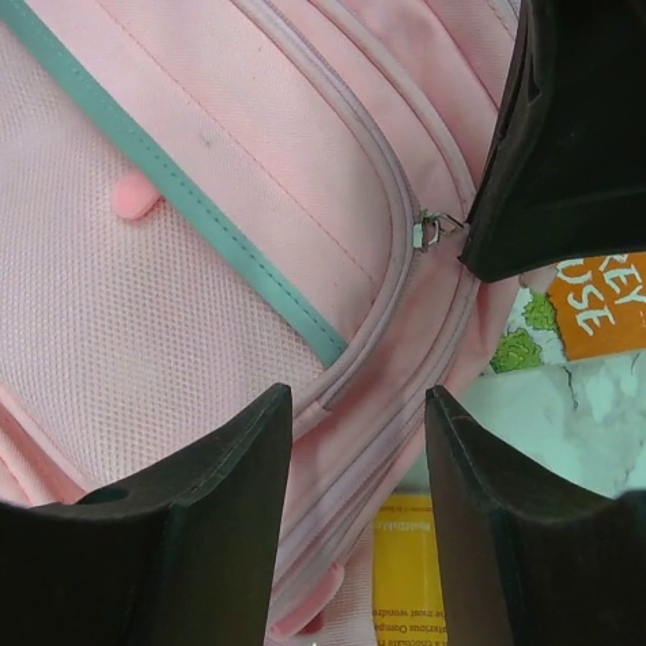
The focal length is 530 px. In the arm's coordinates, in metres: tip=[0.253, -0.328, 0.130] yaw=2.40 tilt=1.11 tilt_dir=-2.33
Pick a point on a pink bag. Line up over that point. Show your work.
Pink bag: pixel (207, 197)
Going straight down, the gripper lands at: (359, 407)
Error right in the image: about -0.045 m
Error up in the image: about 0.060 m
Image right, in the arm's axes = (cos(yaw), sin(yaw)) = (cos(2.40), sin(2.40)) = (-0.737, 0.675)
Image up, in the arm's axes = (-sin(yaw), cos(yaw)) = (-0.675, -0.737)
Move = error right * image right + error up * image up = -0.045 * (-0.737, 0.675) + 0.060 * (-0.675, -0.737) = (-0.007, -0.075) m
New position = tip + move = (0.253, -0.328) + (-0.007, -0.075) = (0.246, -0.403) m
Length of the move = sqrt((-0.007)^2 + (-0.075)^2) = 0.075 m
Lined up before the move (within 0.02 m)? 0.075 >= 0.02, so no
